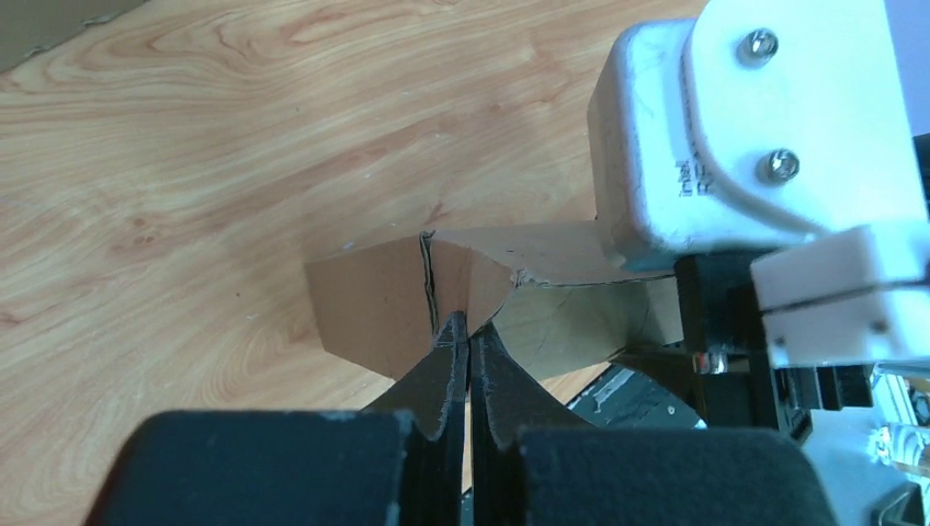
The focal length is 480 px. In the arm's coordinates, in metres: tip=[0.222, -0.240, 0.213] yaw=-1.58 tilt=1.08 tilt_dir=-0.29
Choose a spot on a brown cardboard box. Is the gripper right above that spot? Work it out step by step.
Brown cardboard box: at (528, 276)
Spot straight below the gripper: (414, 322)
Offset right in the picture ~ 0.000 m
Offset up in the picture ~ 0.012 m
Picture right, in the arm's axes = (cos(yaw), sin(yaw)) = (cos(-1.58), sin(-1.58)) = (-0.009, -1.000)
Picture up, in the arm's axes = (-sin(yaw), cos(yaw)) = (1.000, -0.009)
Move = offset right * picture right + offset up * picture up = 0.000 * (-0.009, -1.000) + 0.012 * (1.000, -0.009) = (0.012, 0.000) m
Target = tip + move = (0.222, -0.240) + (0.012, 0.000) = (0.234, -0.240) m
Distance to move = sqrt(0.012**2 + 0.000**2) = 0.012 m
Lined up (within 0.02 m)? 0.012 < 0.02, so yes
